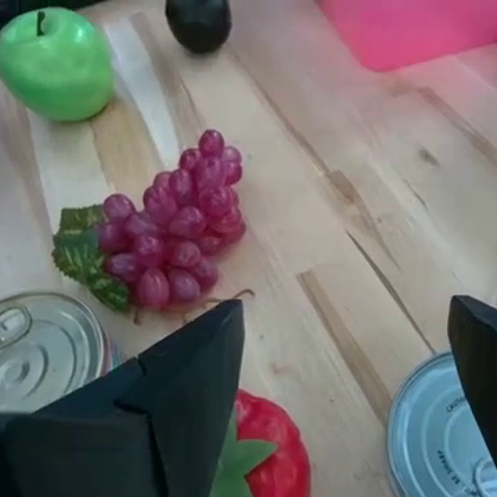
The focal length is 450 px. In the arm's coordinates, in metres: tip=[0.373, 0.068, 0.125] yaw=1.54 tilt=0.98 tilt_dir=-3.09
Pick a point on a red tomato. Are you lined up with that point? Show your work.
Red tomato: pixel (270, 450)
Where the gripper would land, going straight down: (368, 445)
Offset right in the picture: about -0.036 m
Offset up in the picture: about -0.014 m
Picture right, in the arm's axes = (cos(yaw), sin(yaw)) = (cos(1.54), sin(1.54)) = (0.031, 1.000)
Picture up, in the arm's axes = (-sin(yaw), cos(yaw)) = (-1.000, 0.031)
Move = offset right * picture right + offset up * picture up = -0.036 * (0.031, 1.000) + (-0.014) * (-1.000, 0.031) = (0.013, -0.036) m
New position = tip + move = (0.373, 0.068) + (0.013, -0.036) = (0.386, 0.032) m
Distance to move = sqrt(0.013^2 + (-0.036)^2) = 0.038 m
Lined up (within 0.02 m)? 0.038 >= 0.02, so no
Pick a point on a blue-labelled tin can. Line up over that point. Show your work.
Blue-labelled tin can: pixel (440, 443)
Where the gripper would land, going straight down: (368, 445)
Offset right in the picture: about 0.030 m
Offset up in the picture: about -0.006 m
Picture right, in the arm's axes = (cos(yaw), sin(yaw)) = (cos(1.54), sin(1.54)) = (0.031, 1.000)
Picture up, in the arm's axes = (-sin(yaw), cos(yaw)) = (-1.000, 0.031)
Move = offset right * picture right + offset up * picture up = 0.030 * (0.031, 1.000) + (-0.006) * (-1.000, 0.031) = (0.007, 0.030) m
New position = tip + move = (0.373, 0.068) + (0.007, 0.030) = (0.380, 0.098) m
Distance to move = sqrt(0.007^2 + 0.030^2) = 0.031 m
Lined up before the move (within 0.02 m)? 0.031 >= 0.02, so no
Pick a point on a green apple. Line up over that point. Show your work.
Green apple: pixel (53, 62)
Where the gripper would land, going straight down: (368, 445)
Offset right in the picture: about -0.208 m
Offset up in the picture: about 0.245 m
Picture right, in the arm's axes = (cos(yaw), sin(yaw)) = (cos(1.54), sin(1.54)) = (0.031, 1.000)
Picture up, in the arm's axes = (-sin(yaw), cos(yaw)) = (-1.000, 0.031)
Move = offset right * picture right + offset up * picture up = -0.208 * (0.031, 1.000) + 0.245 * (-1.000, 0.031) = (-0.251, -0.200) m
New position = tip + move = (0.373, 0.068) + (-0.251, -0.200) = (0.122, -0.132) m
Distance to move = sqrt((-0.251)^2 + (-0.200)^2) = 0.321 m
Lined up before the move (within 0.02 m)? 0.321 >= 0.02, so no
